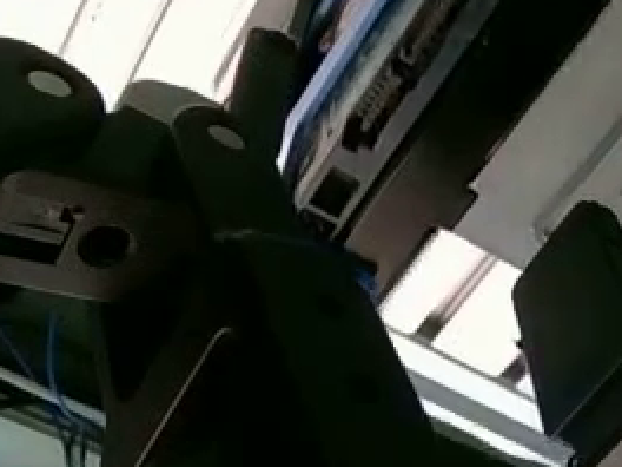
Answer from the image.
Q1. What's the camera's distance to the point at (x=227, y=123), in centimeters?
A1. 11.9 centimeters

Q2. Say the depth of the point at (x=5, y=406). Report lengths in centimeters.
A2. 124.5 centimeters

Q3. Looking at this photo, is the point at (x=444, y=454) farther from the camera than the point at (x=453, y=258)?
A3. no

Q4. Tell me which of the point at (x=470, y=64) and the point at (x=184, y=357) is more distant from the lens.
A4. the point at (x=470, y=64)

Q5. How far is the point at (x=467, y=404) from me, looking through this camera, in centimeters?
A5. 37.3 centimeters

